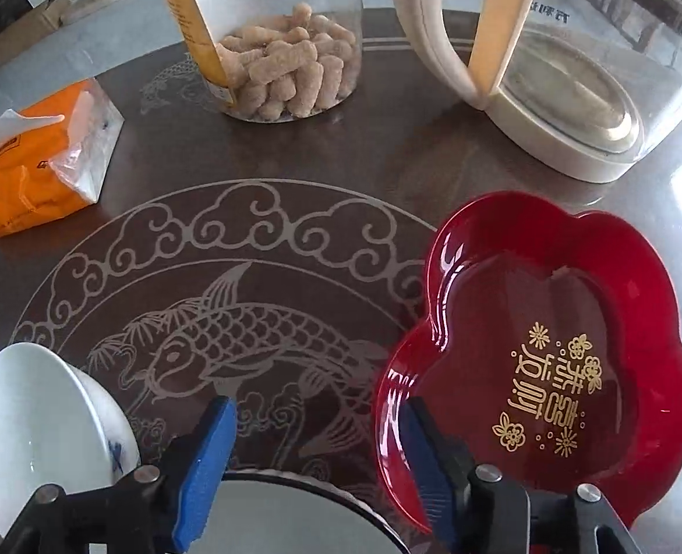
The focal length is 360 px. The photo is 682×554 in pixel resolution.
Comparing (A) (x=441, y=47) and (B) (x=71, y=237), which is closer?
(A) (x=441, y=47)

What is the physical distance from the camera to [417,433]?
0.304 feet

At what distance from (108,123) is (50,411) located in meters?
0.195

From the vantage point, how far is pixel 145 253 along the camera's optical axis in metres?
0.183

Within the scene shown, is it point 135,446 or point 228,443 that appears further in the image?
point 135,446

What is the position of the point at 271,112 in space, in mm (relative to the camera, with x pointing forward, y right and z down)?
(199, -40, -101)

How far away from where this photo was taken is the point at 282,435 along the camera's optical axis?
5.92 inches

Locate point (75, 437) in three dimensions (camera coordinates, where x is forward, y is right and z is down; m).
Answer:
(0.104, -0.106, 0.062)

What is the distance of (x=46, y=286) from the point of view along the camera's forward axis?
17.9 centimetres

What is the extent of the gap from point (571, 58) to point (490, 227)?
0.172 meters

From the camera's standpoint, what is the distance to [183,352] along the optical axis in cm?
16.4

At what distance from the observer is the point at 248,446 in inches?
5.86

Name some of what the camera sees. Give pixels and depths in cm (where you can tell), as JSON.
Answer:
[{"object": "clear glass kettle", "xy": [573, 57]}, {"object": "dark glass-topped desk", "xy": [311, 156]}, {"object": "smaller white bowl", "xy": [37, 436], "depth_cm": 11.3}]

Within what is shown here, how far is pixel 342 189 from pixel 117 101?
0.216m

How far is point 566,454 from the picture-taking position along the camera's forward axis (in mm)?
137

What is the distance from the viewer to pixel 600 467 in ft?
0.435

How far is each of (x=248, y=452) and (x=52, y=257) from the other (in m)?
0.186
